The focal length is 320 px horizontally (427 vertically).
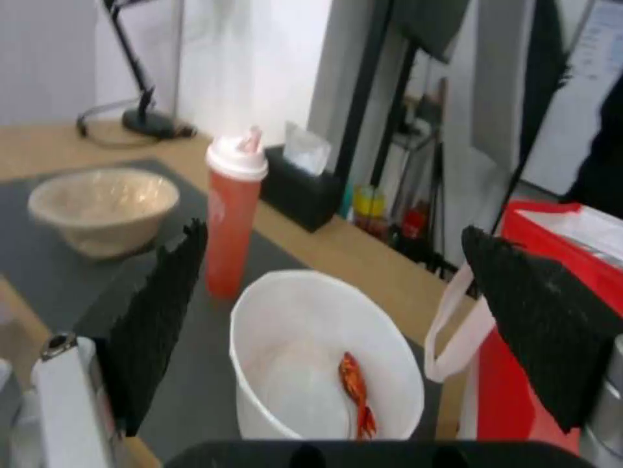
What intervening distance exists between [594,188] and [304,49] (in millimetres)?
796

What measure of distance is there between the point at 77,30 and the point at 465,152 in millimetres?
2552

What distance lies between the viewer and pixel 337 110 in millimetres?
1016

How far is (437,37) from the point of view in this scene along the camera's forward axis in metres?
1.174

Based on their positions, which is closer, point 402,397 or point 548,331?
point 548,331

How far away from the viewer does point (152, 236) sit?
0.551 metres

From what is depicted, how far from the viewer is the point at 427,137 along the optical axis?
211.0 cm

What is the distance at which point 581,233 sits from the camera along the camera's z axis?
327 mm

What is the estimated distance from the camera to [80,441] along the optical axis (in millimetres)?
55

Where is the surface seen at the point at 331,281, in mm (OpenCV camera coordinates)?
(29, 54, 465)

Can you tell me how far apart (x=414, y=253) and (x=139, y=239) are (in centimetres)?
205.5

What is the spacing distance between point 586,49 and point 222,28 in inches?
92.50

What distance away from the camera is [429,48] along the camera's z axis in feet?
3.723

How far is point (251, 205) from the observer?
0.468 metres

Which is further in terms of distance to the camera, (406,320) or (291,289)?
(406,320)

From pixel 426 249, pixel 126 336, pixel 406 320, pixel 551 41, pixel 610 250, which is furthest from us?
pixel 426 249

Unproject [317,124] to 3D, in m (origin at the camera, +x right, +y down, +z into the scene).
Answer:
(0.017, -0.245, 0.952)

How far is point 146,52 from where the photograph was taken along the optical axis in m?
1.095

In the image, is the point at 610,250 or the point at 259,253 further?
the point at 259,253

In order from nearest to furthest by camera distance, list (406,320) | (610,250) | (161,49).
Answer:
(610,250)
(406,320)
(161,49)

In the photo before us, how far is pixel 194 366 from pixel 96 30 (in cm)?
121.3

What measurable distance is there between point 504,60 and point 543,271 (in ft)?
5.002

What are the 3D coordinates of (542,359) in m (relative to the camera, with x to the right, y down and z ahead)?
(0.066, 0.027, 0.089)
